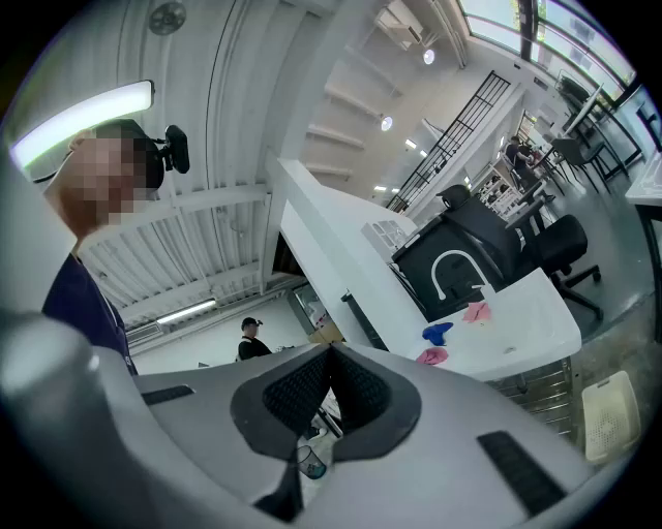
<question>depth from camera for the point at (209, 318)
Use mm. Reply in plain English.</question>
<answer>The camera sees the point at (209, 318) at a depth of 3001 mm.</answer>
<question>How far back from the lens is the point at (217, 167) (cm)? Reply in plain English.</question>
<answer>The depth of the point at (217, 167) is 119.5 cm.</answer>
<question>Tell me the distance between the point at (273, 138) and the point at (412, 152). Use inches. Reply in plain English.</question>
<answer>The 3D distance between the point at (273, 138) and the point at (412, 152) comes to 228.5 in.</answer>
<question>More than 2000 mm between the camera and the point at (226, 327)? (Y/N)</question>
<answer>Y</answer>
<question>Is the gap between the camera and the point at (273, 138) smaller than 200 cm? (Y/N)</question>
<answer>Y</answer>
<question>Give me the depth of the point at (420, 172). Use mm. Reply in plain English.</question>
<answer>Measured from the camera, the point at (420, 172) is 4829 mm away.</answer>
